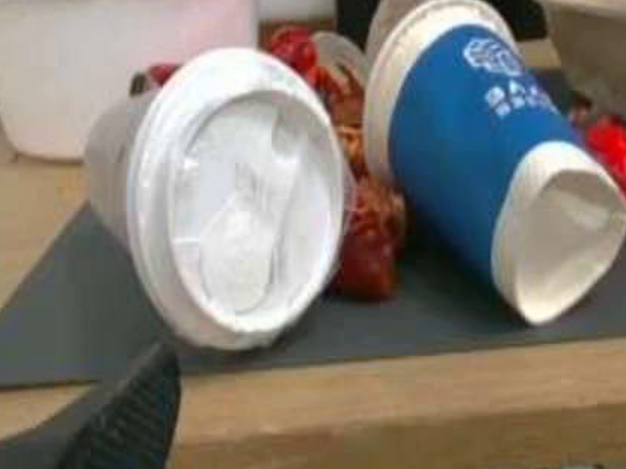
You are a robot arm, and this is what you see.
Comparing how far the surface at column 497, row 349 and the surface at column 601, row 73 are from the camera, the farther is the surface at column 601, row 73.
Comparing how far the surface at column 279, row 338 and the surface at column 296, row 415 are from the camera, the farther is the surface at column 279, row 338.
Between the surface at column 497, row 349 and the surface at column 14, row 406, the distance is 7.0 inches.
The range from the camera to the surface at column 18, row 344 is 12.3 inches.
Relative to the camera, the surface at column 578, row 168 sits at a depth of 10.2 inches.
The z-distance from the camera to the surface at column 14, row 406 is 10.9 inches.
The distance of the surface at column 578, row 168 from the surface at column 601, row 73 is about 9.7 inches.
